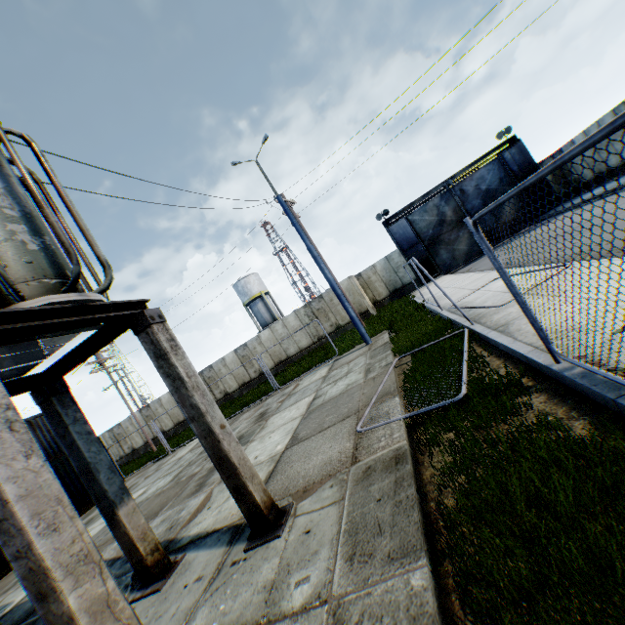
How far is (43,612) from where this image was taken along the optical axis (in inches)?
85.7

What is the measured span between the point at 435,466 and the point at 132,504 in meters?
4.60

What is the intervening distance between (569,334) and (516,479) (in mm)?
2944

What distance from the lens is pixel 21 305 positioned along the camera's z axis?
3008 millimetres

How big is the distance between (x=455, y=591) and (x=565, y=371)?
281 centimetres

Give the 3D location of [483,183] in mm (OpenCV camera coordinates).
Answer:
(12905, -9743, 23531)

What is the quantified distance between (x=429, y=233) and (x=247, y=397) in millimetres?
18370

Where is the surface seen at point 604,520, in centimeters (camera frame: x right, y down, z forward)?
(193, 138, 207)

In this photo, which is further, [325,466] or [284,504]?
[325,466]

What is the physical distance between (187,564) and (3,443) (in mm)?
3766

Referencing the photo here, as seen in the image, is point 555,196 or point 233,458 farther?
point 555,196

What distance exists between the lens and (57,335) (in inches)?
144

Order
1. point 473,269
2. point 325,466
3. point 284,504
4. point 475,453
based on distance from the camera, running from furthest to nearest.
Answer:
1. point 473,269
2. point 325,466
3. point 284,504
4. point 475,453

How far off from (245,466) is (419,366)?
4695mm

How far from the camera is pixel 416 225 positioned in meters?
24.8

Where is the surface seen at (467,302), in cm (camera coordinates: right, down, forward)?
(513, -34, 1035)

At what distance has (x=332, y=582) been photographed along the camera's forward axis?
2.85 metres

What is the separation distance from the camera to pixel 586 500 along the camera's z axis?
2199 mm

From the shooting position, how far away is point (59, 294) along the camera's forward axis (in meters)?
3.39

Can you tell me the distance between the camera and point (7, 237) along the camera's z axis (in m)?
3.27

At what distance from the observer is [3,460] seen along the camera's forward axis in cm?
221

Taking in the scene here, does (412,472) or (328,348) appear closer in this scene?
(412,472)

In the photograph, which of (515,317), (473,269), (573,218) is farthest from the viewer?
(473,269)
